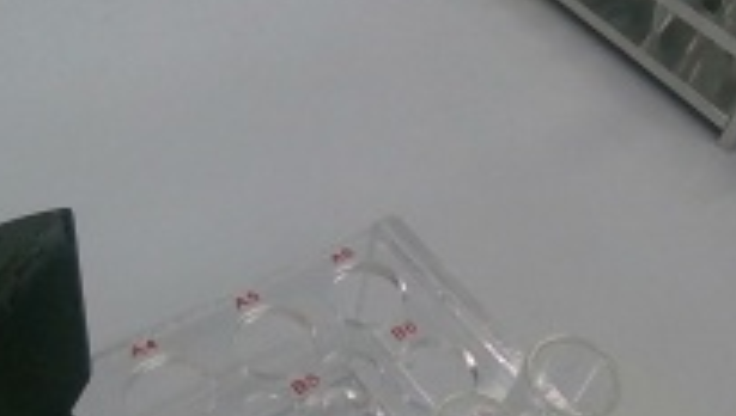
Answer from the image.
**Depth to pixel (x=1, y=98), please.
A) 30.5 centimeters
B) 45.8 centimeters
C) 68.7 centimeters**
A

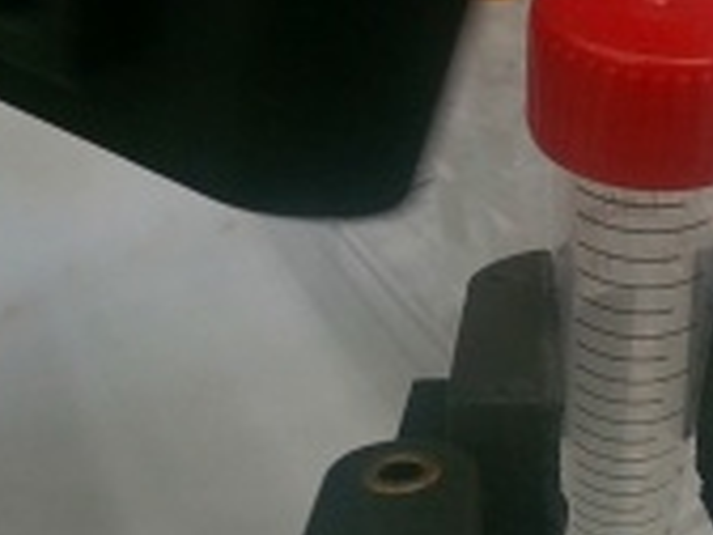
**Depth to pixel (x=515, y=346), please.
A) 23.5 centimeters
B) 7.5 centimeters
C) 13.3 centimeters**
B

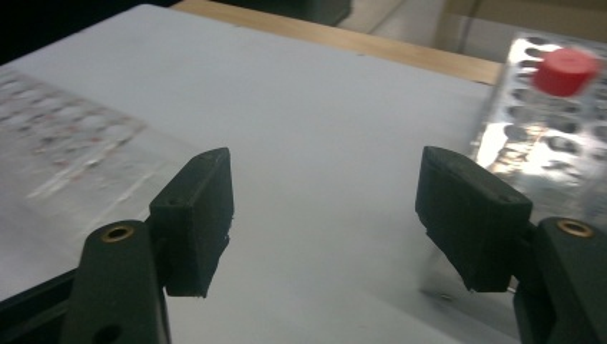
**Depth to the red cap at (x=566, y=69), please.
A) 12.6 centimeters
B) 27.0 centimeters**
A

